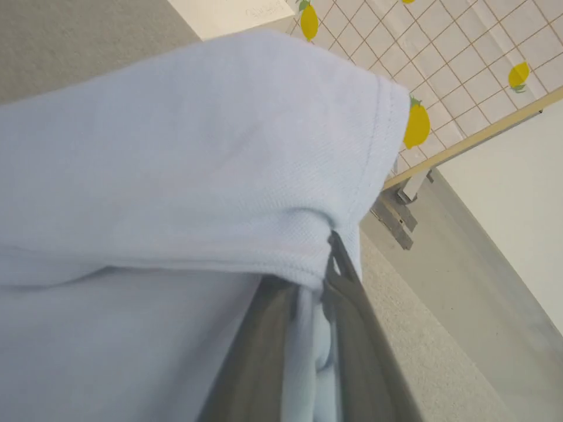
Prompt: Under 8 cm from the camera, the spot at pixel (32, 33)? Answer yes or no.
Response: No.

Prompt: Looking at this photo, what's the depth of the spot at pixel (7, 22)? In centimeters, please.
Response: About 19.0 cm.

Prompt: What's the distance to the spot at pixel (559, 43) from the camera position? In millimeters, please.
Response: About 399 mm.

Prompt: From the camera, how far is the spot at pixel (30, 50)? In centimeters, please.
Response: About 19.1 cm.

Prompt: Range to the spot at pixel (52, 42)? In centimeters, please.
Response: About 20.0 cm.

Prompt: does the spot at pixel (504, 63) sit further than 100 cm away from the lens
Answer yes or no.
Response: No.

